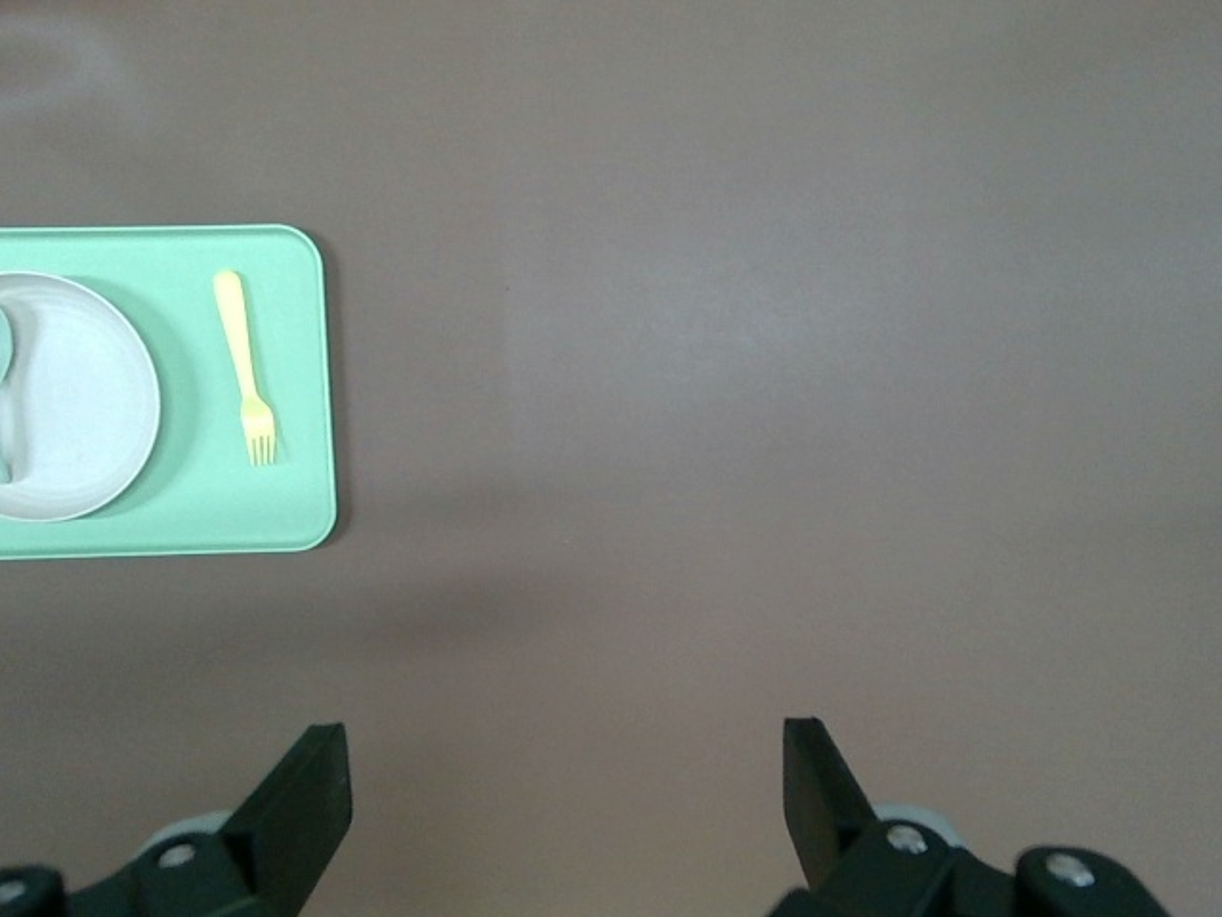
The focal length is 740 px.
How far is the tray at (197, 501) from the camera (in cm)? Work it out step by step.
Actual size ~ 26.6 cm
Edge pixels: (162, 228), (168, 553)
Size in the image = sqrt((168 - 162)**2 + (553 - 228)**2) = 325 px
Distance = focal length * actual size / size in the image = 740 * 26.6 / 325 = 60.6 cm
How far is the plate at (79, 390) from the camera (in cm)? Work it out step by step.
Actual size ~ 18.7 cm
Edge pixels: (80, 285), (80, 516)
Size in the image = 516 - 285 = 231 px
Distance = focal length * actual size / size in the image = 740 * 18.7 / 231 = 59.9 cm
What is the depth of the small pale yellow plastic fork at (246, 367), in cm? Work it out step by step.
Actual size ~ 15.8 cm
Edge pixels: (226, 270), (266, 462)
Size in the image = sqrt((266 - 226)**2 + (462 - 270)**2) = 196 px
Distance = focal length * actual size / size in the image = 740 * 15.8 / 196 = 59.7 cm
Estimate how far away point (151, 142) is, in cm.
58.6
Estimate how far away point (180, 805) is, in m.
0.64
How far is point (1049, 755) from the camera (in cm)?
66.3
